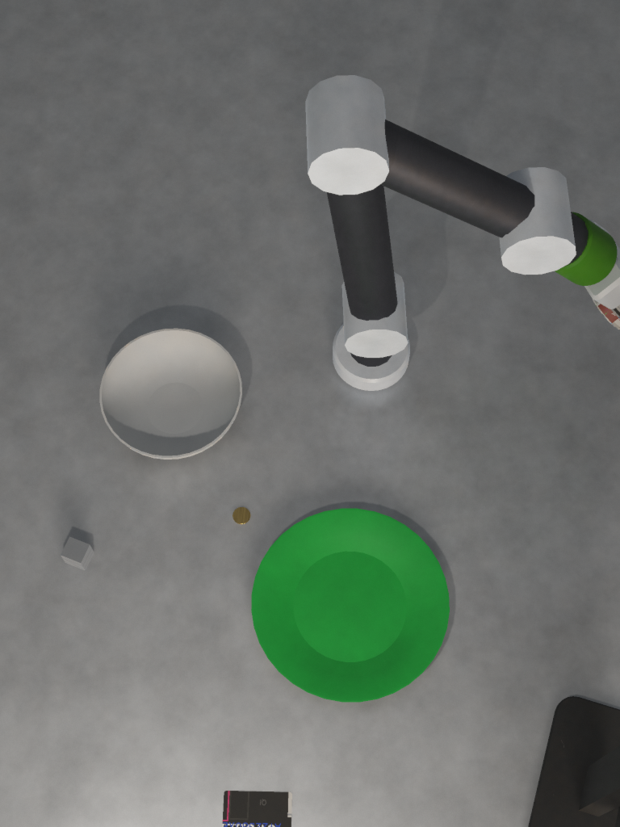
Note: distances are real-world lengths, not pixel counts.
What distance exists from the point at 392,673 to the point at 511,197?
63.1 centimetres

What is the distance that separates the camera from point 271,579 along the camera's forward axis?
1633mm

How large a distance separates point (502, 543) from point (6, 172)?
957mm

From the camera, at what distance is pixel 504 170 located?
191.4 cm

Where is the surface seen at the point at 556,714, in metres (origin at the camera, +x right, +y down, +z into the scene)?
(0.316, 0.386, 1.565)

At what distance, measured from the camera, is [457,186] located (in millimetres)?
1326

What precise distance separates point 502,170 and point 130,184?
1.913ft

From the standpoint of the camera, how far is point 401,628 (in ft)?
5.305

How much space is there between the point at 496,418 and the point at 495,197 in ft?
1.541

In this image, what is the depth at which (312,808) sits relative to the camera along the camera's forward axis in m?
1.529

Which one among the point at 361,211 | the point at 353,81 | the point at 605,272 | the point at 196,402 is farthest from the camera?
the point at 196,402

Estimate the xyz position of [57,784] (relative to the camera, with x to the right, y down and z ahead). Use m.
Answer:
(-0.319, 0.469, 1.542)

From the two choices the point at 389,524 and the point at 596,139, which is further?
the point at 596,139

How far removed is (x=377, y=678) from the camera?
1.581 m

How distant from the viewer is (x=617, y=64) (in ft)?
6.551

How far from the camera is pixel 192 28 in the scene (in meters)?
2.030

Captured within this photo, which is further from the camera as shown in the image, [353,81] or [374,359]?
[374,359]
